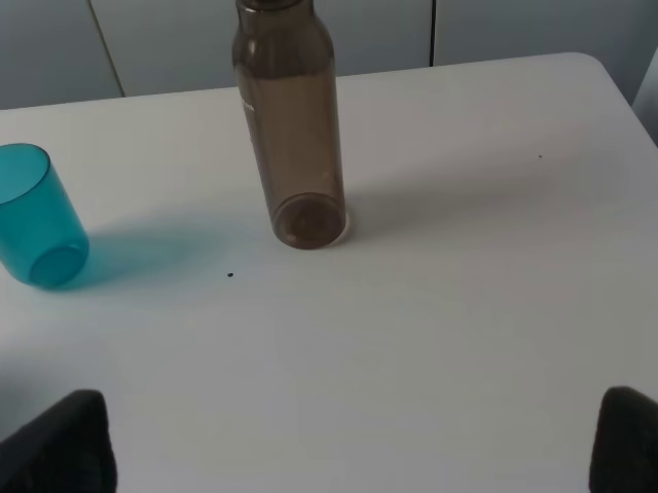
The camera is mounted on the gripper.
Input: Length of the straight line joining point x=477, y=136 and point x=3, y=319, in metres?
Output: 0.433 m.
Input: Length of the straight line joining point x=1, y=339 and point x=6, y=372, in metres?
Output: 0.031 m.
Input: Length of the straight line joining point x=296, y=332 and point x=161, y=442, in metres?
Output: 0.116 m.
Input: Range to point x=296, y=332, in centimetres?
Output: 45.3 cm.
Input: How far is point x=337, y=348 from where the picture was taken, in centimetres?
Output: 44.1 cm.
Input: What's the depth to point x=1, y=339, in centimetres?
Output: 46.2 cm.
